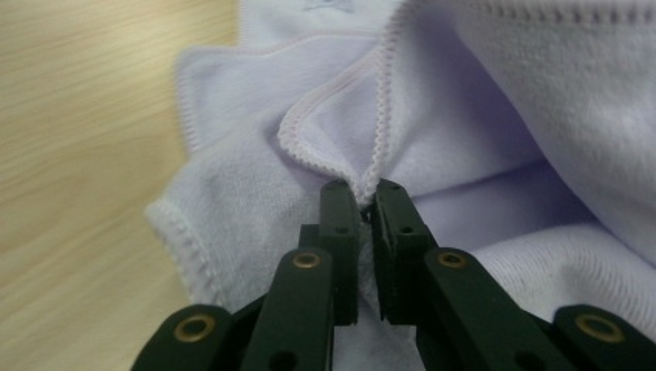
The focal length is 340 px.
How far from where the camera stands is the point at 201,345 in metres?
0.053

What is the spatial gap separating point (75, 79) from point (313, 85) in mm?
101

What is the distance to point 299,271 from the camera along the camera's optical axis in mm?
67

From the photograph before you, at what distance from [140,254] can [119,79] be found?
0.270 ft

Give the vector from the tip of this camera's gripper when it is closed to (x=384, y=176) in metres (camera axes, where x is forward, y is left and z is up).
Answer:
(0.002, -0.010, 0.010)

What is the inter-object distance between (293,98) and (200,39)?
0.068 metres

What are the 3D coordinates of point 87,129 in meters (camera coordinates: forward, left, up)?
(0.131, 0.095, 0.022)

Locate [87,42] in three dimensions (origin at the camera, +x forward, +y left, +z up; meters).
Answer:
(0.153, 0.111, 0.066)

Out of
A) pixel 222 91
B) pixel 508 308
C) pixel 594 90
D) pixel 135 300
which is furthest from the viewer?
pixel 222 91

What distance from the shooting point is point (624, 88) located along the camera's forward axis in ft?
0.267

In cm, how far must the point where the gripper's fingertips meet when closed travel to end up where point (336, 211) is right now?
2.7

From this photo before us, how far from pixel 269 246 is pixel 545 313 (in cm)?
8.1

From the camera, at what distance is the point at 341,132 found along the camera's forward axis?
127 mm

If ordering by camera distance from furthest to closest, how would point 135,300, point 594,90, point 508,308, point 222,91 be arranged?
point 222,91
point 135,300
point 594,90
point 508,308

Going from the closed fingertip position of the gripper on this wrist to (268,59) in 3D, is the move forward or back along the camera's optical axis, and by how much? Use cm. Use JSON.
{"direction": "forward", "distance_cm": 3.8}

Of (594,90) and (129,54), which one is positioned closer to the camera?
(594,90)

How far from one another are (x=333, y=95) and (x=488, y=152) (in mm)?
65

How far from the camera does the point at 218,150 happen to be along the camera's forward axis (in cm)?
10.8

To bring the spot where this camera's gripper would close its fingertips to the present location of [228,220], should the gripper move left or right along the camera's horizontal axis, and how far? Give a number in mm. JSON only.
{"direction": "left", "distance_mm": 38}

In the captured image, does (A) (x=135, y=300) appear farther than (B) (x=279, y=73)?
No

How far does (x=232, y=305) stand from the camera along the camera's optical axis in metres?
0.088

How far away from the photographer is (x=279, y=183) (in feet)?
0.350

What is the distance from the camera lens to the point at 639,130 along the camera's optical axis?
0.279 ft

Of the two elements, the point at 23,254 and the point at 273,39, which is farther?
the point at 273,39

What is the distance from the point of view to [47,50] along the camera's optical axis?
0.147 meters

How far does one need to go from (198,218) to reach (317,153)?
4.3cm

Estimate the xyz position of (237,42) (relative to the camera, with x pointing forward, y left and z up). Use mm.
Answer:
(168, 46, 72)
